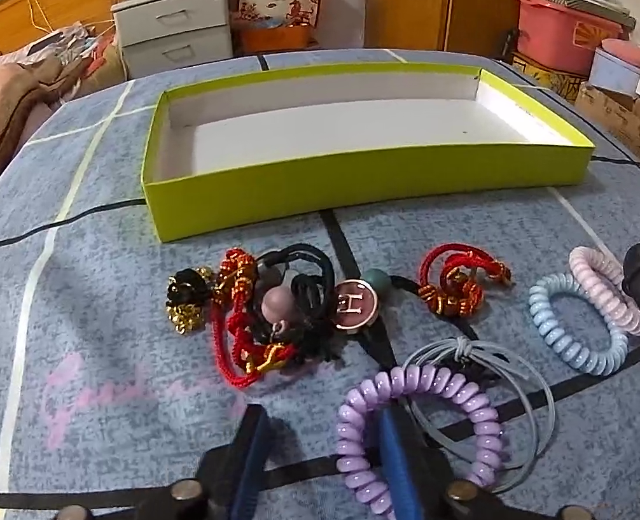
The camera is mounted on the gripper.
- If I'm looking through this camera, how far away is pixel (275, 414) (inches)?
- Its depth is about 4.7 in.
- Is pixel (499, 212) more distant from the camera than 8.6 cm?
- yes
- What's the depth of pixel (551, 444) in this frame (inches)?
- It's roughly 4.2 in from the lens.
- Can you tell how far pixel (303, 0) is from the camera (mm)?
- Its depth is about 1385 mm.
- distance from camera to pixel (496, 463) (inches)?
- About 3.8 in.
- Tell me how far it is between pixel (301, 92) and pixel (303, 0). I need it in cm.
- I get 145.8 cm.
